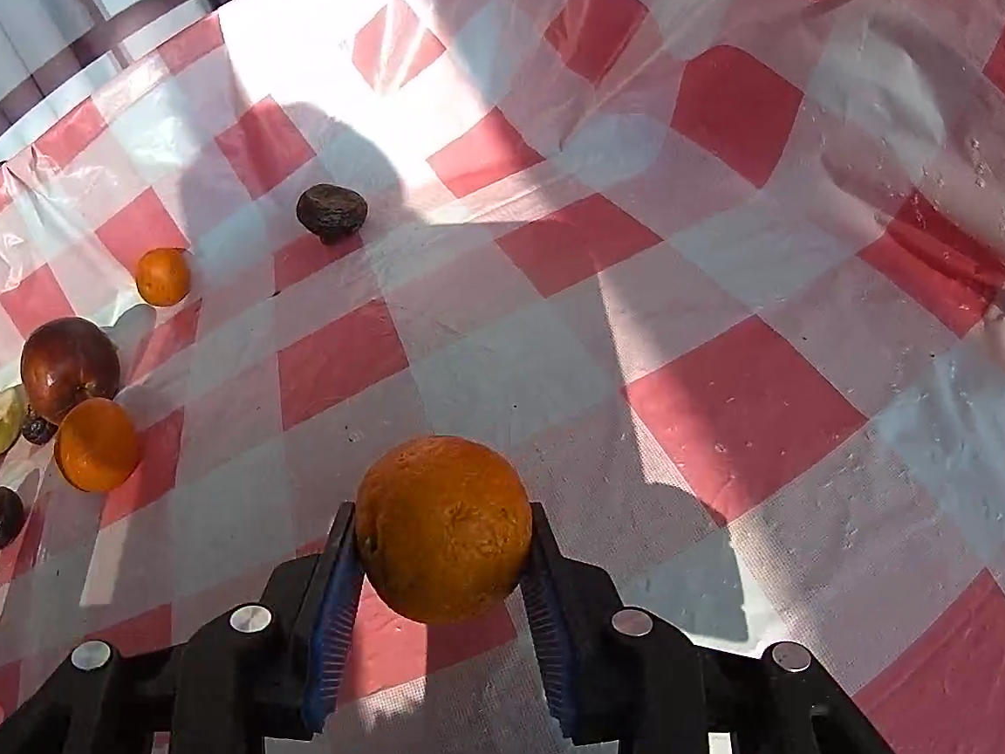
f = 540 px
Prompt: The small dark fruit at (331, 211) is fixed in place; which horizontal direction should the dark red round fruit at (69, 361) be shifted to reach it?
Response: Right.

Prompt: In the photo, compared with the dark red round fruit at (69, 361), is the red-and-white checked cloth at (719, 136) down or up?
Response: Up.

Prompt: Given the small orange at (442, 523), is the dark red round fruit at (69, 361) left or right of it in the image?
Response: Left.

Prompt: quick one: does the red-and-white checked cloth at (719, 136) move right or left to get to the dark red round fruit at (69, 361)?
Response: Left.

Prompt: Would you say the small orange at (442, 523) is farther from the viewer than the red-and-white checked cloth at (719, 136), or closer to the viewer?
Response: Closer.

Prompt: Camera-relative depth: does the small dark fruit at (331, 211) move closer or farther to get to the small orange at (442, 523)?
Response: Closer.

